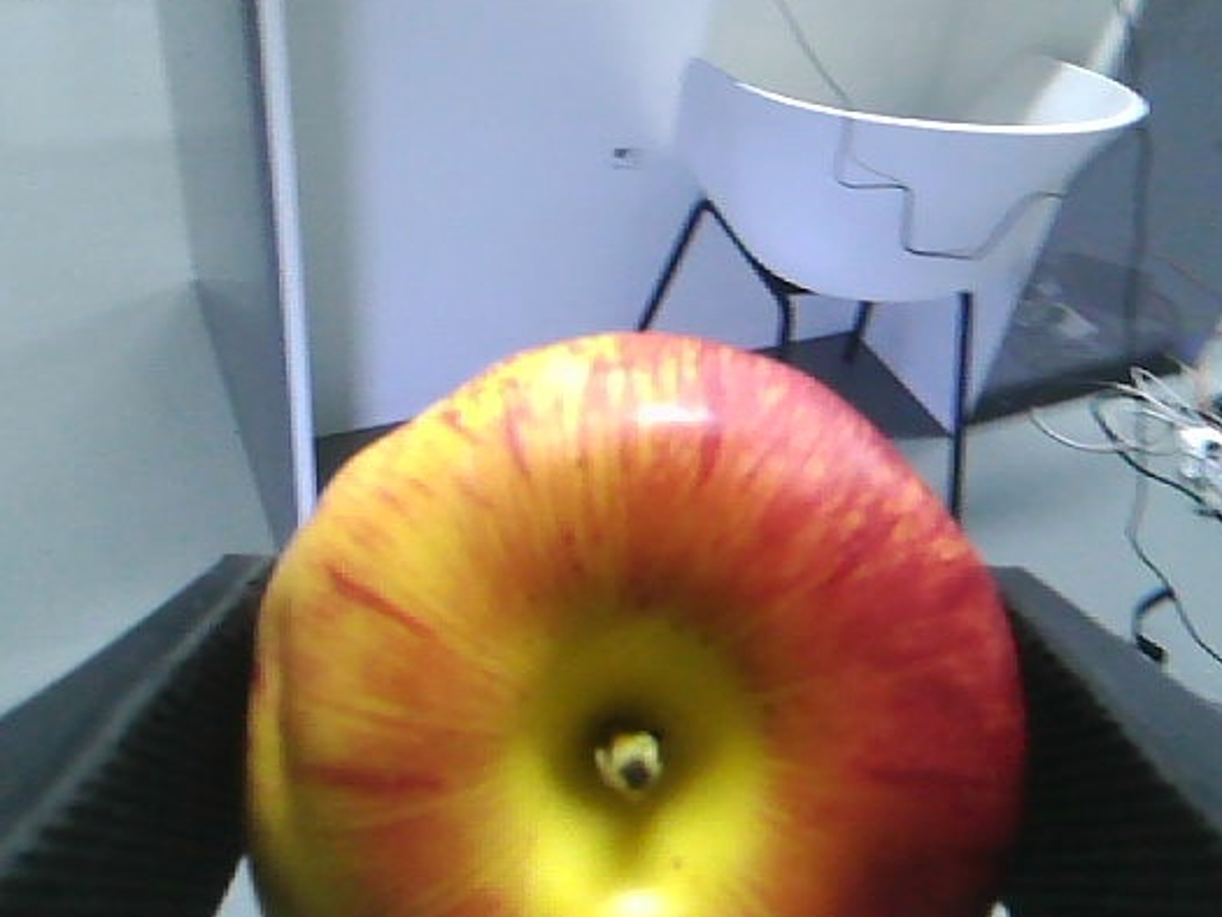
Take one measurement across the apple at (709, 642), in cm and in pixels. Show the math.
Real size ≈ 6.7 cm
Edge pixels: (259, 642), (1013, 642)
Size in pixels = 1013 - 259 = 754 px
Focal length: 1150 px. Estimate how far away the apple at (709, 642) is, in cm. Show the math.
Distance from the camera = focal length * real size / size in pixels = 1150 * 6.7 / 754 = 10.2 cm
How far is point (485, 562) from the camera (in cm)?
9.7
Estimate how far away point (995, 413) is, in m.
2.12
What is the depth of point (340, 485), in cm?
10.8
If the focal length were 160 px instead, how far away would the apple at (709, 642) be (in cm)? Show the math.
Distance from the camera = focal length * real size / size in pixels = 160 * 6.7 / 754 = 1.4 cm
